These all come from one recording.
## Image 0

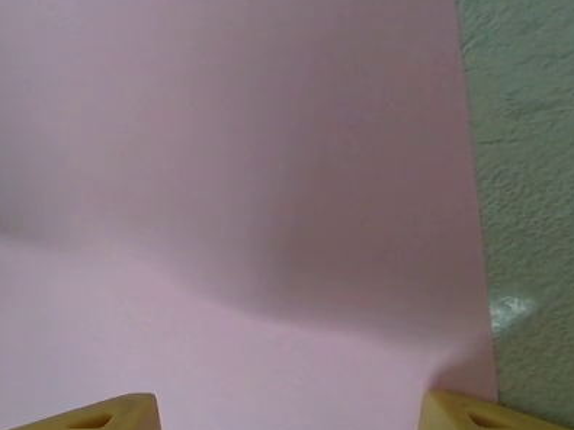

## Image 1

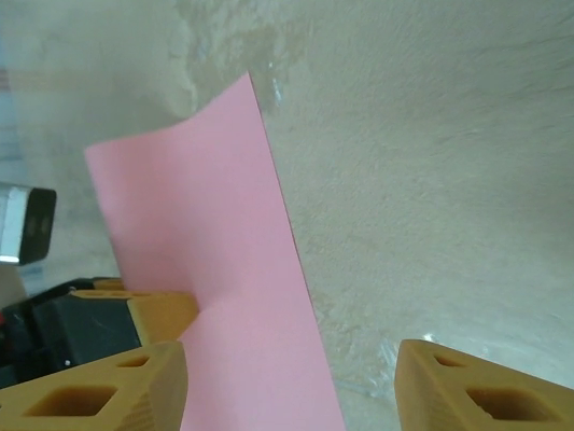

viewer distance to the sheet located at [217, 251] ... 241 mm
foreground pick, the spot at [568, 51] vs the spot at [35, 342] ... The spot at [568, 51]
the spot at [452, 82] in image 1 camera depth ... 126 mm
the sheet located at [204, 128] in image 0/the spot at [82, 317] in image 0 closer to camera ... The sheet located at [204, 128] in image 0
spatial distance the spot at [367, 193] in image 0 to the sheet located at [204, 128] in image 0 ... 30 mm
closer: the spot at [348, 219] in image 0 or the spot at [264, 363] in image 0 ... The spot at [348, 219] in image 0
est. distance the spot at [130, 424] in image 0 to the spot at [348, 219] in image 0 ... 43 mm
